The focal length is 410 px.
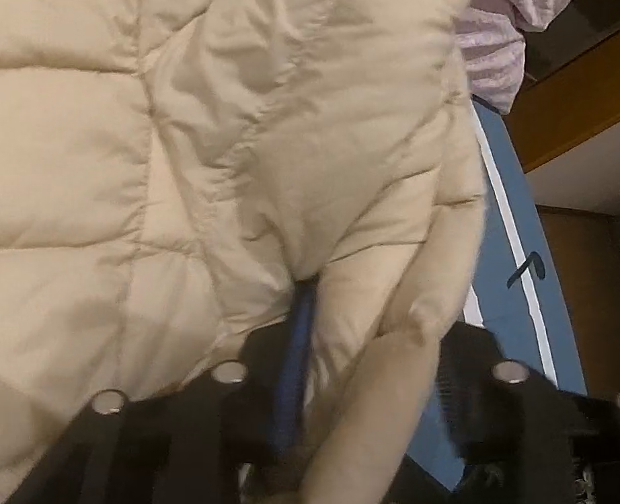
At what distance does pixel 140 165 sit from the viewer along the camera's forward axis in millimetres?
137

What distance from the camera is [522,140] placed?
1.509 metres

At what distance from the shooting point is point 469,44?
409 millimetres

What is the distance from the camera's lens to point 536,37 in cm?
113.1

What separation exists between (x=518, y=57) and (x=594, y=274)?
113.14 inches

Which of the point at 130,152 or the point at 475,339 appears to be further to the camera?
the point at 130,152

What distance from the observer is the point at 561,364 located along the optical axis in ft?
1.414

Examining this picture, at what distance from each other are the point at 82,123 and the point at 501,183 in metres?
0.486

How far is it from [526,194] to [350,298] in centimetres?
50.3

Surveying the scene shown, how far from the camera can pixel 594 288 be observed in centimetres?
254.2

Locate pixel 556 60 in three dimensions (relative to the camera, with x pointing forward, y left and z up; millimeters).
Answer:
(1274, -946, 728)

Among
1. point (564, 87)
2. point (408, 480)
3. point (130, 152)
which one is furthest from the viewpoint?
point (564, 87)

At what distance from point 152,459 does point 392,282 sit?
7.7cm

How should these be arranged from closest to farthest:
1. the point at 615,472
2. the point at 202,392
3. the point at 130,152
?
the point at 615,472
the point at 202,392
the point at 130,152

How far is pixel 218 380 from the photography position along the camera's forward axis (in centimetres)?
8.1

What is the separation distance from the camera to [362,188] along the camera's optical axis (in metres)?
0.118

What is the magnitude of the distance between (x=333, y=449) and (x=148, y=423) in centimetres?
4.1

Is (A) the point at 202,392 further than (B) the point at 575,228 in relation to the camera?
No

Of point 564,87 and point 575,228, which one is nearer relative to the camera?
point 564,87

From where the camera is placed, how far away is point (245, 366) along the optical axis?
0.279 feet

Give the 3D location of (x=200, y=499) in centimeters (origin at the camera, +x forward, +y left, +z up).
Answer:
(5.4, 1.8, -3.8)

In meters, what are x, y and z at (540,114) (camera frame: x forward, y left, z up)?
(1.427, -0.932, 0.544)

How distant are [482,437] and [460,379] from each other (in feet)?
0.049
